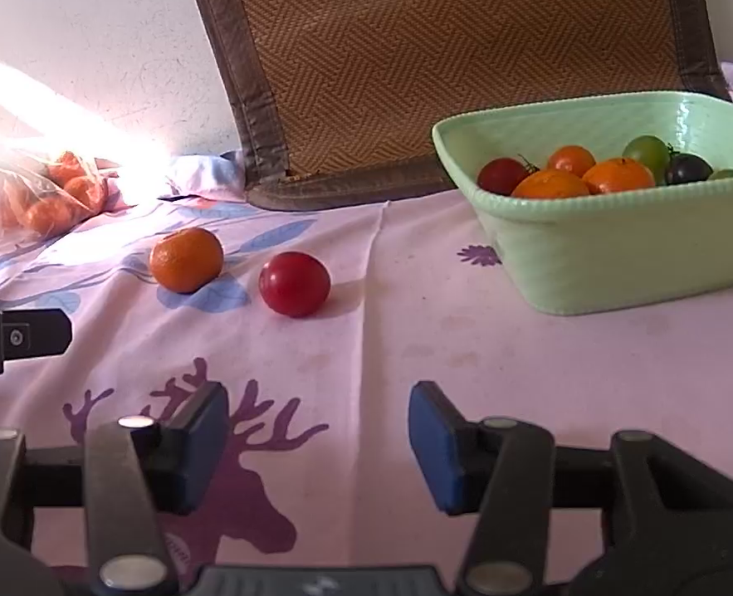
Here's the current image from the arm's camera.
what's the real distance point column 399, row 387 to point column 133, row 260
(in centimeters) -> Approx. 20.6 cm
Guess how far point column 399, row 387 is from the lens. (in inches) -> Approx. 8.4 in
